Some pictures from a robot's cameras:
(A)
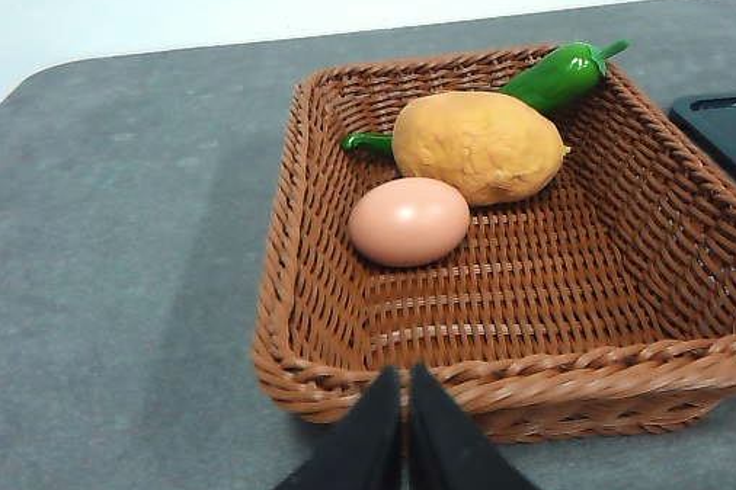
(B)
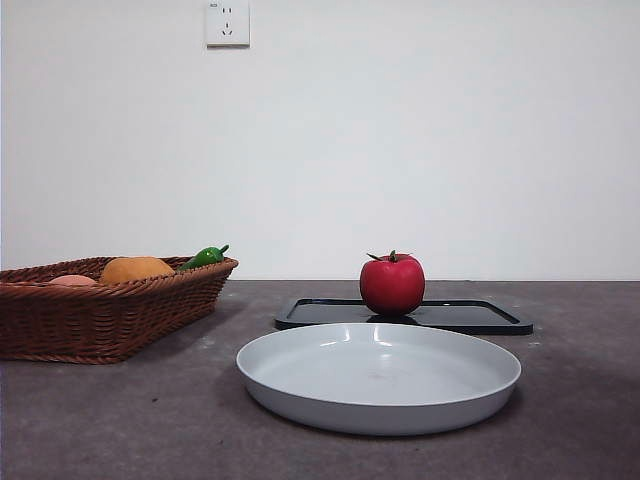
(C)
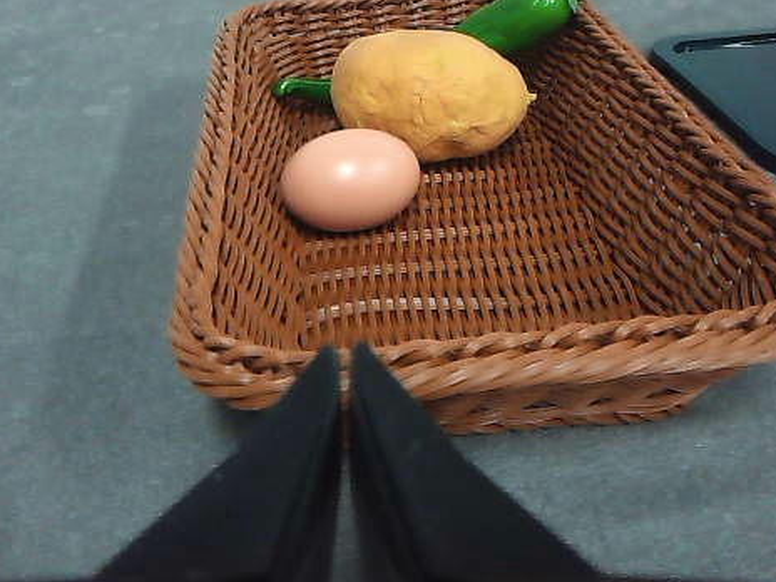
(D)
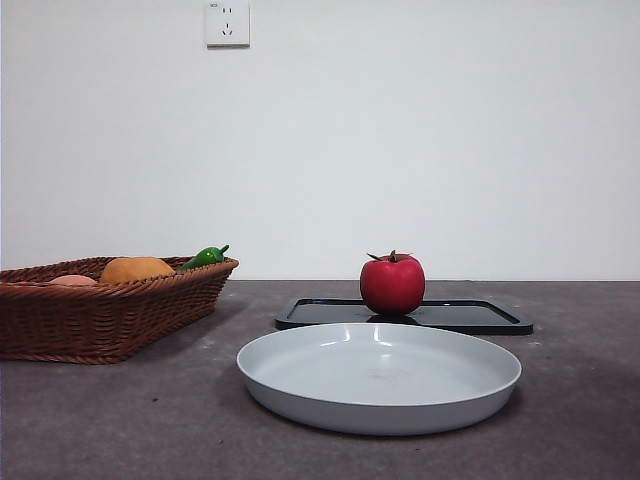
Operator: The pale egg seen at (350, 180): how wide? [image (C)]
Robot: Approximately 0.06 metres.
